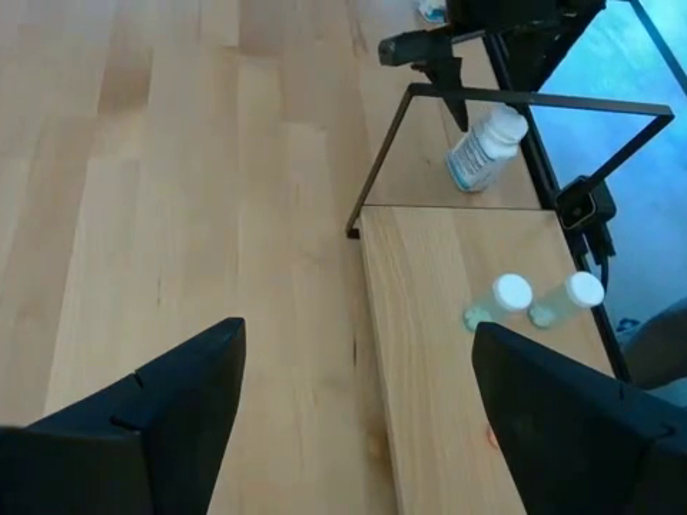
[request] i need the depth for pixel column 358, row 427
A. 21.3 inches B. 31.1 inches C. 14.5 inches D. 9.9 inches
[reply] C
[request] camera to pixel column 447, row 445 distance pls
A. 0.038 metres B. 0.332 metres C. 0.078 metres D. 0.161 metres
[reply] B
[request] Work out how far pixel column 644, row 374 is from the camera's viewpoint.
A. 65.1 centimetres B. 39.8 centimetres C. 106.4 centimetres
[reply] C
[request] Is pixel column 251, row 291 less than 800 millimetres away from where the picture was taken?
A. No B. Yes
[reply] B
